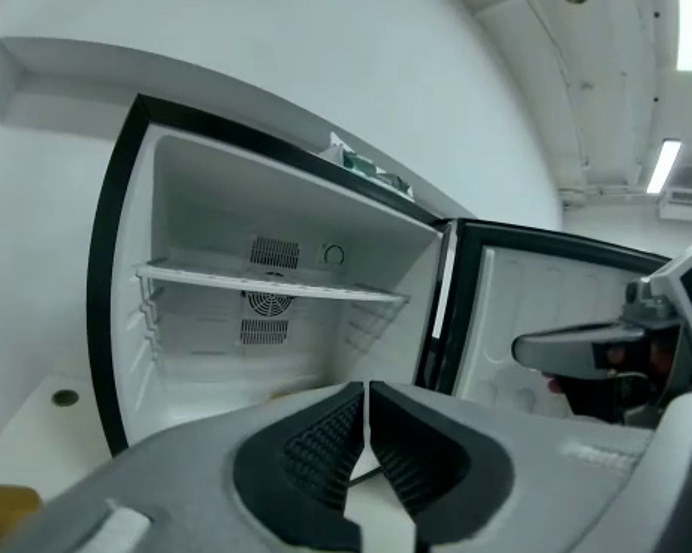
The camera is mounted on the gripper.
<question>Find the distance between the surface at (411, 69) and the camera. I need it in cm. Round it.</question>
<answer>59 centimetres, roughly.</answer>
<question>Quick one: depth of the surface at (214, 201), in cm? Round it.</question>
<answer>It's 30 centimetres away.</answer>
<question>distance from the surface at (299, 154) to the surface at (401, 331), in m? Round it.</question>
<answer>I get 0.31 metres.</answer>
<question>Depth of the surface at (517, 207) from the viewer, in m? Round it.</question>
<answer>1.30 metres or so.</answer>
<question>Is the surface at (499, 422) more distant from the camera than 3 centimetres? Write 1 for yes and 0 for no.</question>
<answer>1</answer>
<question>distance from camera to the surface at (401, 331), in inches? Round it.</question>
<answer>The surface at (401, 331) sits about 15 inches away.</answer>
